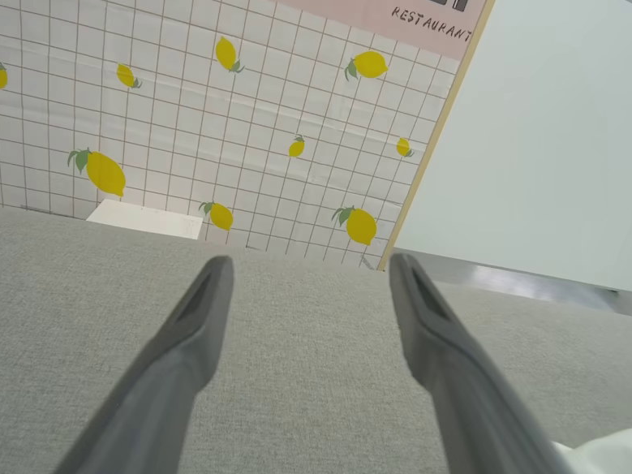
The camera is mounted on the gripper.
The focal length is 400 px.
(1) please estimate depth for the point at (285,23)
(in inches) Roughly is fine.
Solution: 28 in
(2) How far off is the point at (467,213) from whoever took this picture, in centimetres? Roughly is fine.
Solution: 116 cm
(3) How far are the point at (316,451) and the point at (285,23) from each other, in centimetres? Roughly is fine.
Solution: 71 cm
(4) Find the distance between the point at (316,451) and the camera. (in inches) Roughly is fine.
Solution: 9 in
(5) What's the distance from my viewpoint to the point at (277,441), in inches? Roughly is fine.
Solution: 9 in
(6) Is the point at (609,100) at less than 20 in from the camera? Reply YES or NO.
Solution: NO
